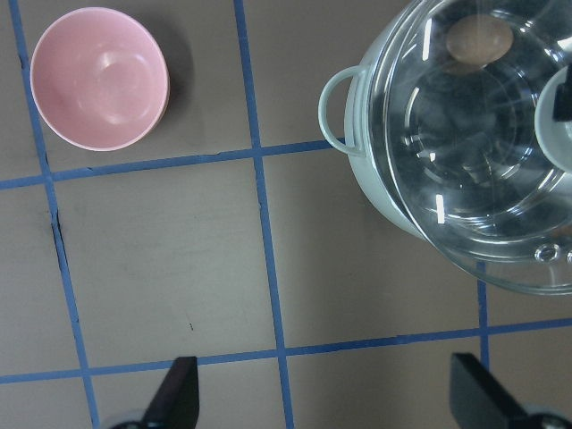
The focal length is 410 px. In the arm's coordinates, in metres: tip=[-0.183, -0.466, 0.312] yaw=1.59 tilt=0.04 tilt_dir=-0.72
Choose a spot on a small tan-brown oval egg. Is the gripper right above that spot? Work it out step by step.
Small tan-brown oval egg: at (479, 39)
Going straight down, the gripper lands at: (306, 229)
Error right in the image ≈ 0.152 m
Error up in the image ≈ 0.181 m
Image right, in the arm's axes = (cos(yaw), sin(yaw)) = (cos(1.59), sin(1.59)) = (-0.019, 1.000)
Image up, in the arm's axes = (-sin(yaw), cos(yaw)) = (-1.000, -0.019)
Move = error right × image right + error up × image up = 0.152 × (-0.019, 1.000) + 0.181 × (-1.000, -0.019) = (-0.184, 0.149) m
Goal = tip + move = (-0.183, -0.466) + (-0.184, 0.149) = (-0.367, -0.317) m
Distance to move = √((-0.184)² + 0.149²) = 0.237 m
Lined up (within 0.02 m)? 0.237 ≥ 0.02, so no
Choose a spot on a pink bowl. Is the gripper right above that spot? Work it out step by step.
Pink bowl: at (100, 75)
Going straight down, the gripper lands at: (306, 229)
Error right in the image ≈ -0.217 m
Error up in the image ≈ 0.169 m
Image right, in the arm's axes = (cos(yaw), sin(yaw)) = (cos(1.59), sin(1.59)) = (-0.019, 1.000)
Image up, in the arm's axes = (-sin(yaw), cos(yaw)) = (-1.000, -0.019)
Move = error right × image right + error up × image up = -0.217 × (-0.019, 1.000) + 0.169 × (-1.000, -0.019) = (-0.165, -0.220) m
Goal = tip + move = (-0.183, -0.466) + (-0.165, -0.220) = (-0.348, -0.686) m
Distance to move = √((-0.165)² + (-0.220)²) = 0.275 m
Lined up (within 0.02 m)? 0.275 ≥ 0.02, so no
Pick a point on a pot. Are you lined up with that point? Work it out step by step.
Pot: at (458, 147)
Going straight down, the gripper lands at: (306, 229)
Error right in the image ≈ 0.152 m
Error up in the image ≈ 0.089 m
Image right, in the arm's axes = (cos(yaw), sin(yaw)) = (cos(1.59), sin(1.59)) = (-0.019, 1.000)
Image up, in the arm's axes = (-sin(yaw), cos(yaw)) = (-1.000, -0.019)
Move = error right × image right + error up × image up = 0.152 × (-0.019, 1.000) + 0.089 × (-1.000, -0.019) = (-0.092, 0.150) m
Goal = tip + move = (-0.183, -0.466) + (-0.092, 0.150) = (-0.275, -0.316) m
Distance to move = √((-0.092)² + 0.150²) = 0.176 m
Lined up (within 0.02 m)? 0.176 ≥ 0.02, so no
